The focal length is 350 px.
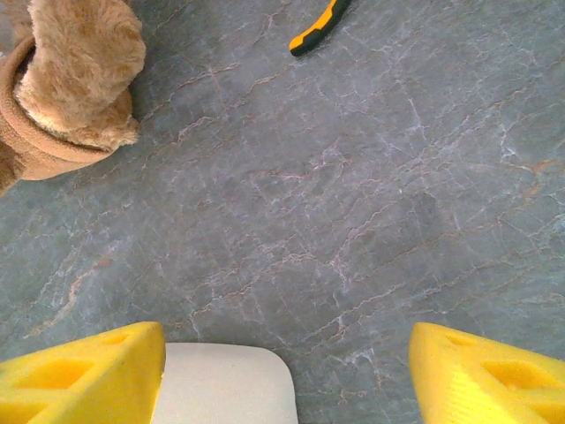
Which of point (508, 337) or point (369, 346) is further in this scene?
point (369, 346)

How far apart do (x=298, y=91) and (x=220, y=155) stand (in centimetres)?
8.8

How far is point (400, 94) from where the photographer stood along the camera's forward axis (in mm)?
252

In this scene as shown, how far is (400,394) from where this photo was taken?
0.253 m

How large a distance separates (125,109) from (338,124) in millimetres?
194

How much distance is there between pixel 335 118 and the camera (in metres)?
0.269

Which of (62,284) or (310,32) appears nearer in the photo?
(310,32)

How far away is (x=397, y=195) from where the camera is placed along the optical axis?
0.831 feet

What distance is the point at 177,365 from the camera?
302mm

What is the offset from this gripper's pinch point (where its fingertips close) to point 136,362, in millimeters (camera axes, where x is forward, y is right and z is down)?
(-16, -34, 0)

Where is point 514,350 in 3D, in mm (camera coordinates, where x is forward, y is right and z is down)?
(74, 49, 30)

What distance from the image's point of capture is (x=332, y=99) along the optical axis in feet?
0.885

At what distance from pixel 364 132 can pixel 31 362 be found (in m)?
0.240

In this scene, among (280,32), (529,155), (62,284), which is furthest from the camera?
(62,284)

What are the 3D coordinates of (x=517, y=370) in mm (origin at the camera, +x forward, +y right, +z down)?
(70, 48, 33)

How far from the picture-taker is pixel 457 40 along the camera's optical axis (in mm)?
238

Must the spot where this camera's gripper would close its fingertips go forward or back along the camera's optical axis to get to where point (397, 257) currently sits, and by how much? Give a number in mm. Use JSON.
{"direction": "forward", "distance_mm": 160}

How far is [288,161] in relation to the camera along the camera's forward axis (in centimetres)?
28.3

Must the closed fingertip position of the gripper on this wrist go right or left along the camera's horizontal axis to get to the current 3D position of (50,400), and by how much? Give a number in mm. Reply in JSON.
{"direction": "left", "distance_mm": 40}

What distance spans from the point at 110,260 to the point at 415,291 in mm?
293

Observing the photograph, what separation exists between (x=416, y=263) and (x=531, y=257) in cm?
7.1

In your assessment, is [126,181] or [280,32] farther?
[126,181]

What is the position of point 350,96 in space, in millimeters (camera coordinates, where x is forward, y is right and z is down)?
(265, 49, -86)

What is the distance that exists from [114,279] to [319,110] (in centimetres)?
26.3

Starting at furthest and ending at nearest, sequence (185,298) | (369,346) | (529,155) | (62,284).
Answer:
(62,284) > (185,298) > (369,346) > (529,155)

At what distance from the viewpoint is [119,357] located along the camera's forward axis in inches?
2.80

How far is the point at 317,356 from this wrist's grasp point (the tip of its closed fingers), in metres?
0.202
